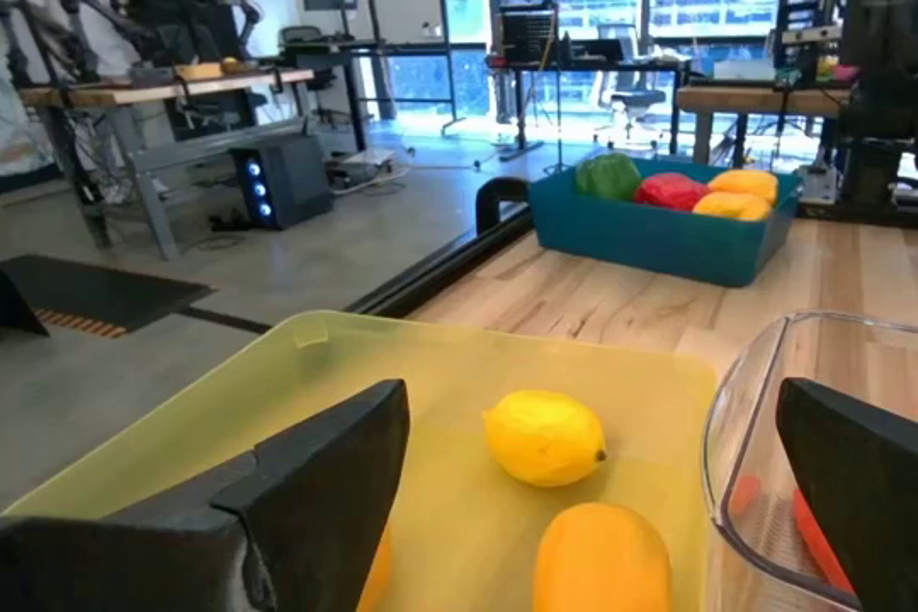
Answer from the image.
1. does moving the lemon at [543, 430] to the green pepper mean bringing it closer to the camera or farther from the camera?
Farther
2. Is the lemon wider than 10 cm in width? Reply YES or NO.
NO
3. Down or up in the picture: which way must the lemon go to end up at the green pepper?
Up
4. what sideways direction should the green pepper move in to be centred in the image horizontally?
Left
